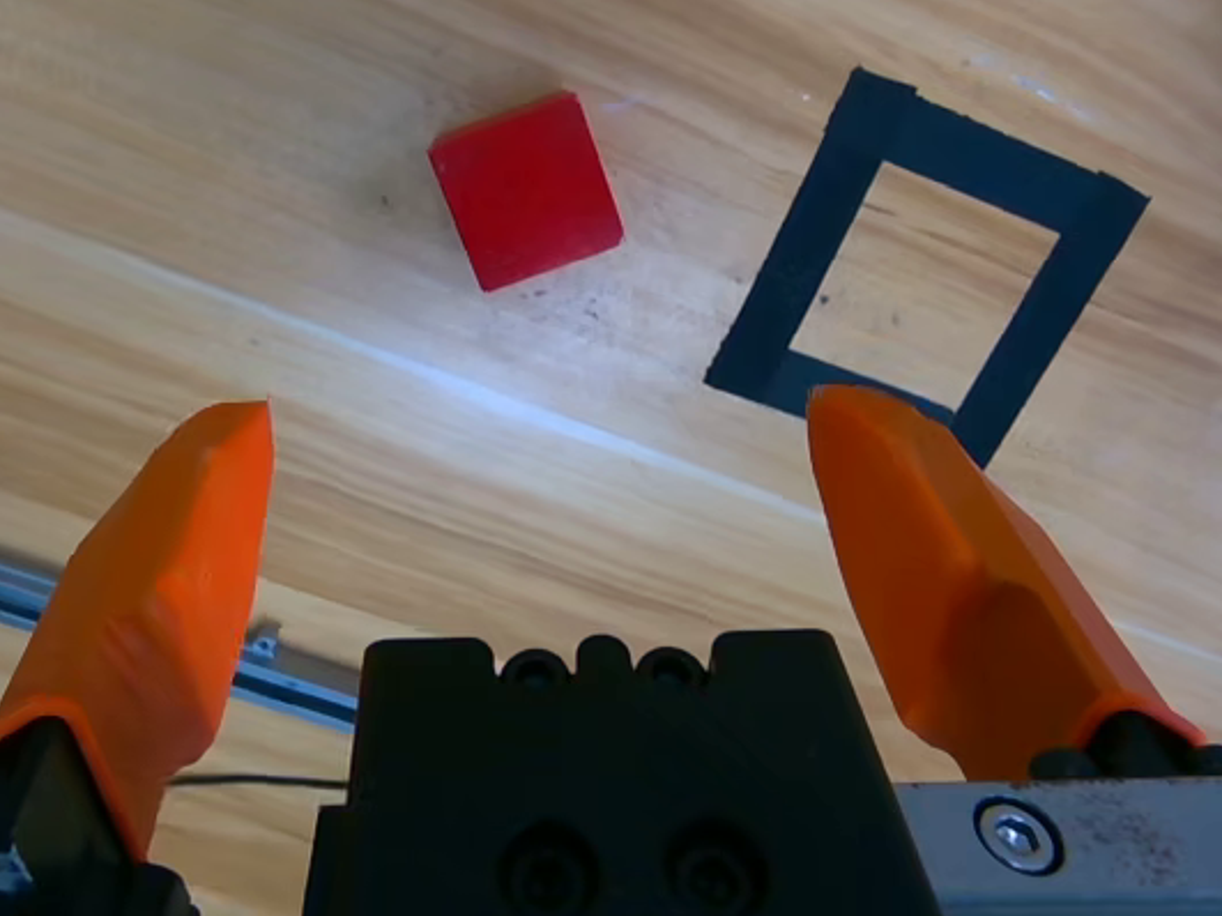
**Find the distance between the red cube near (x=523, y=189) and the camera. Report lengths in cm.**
Estimated at 23.1 cm.

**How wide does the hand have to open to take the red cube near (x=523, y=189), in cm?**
Best guess: 4.0 cm.

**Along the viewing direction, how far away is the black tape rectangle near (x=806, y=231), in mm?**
The camera is 275 mm from the black tape rectangle near (x=806, y=231).

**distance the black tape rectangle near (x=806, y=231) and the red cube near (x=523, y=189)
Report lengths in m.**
My estimate is 0.098 m.

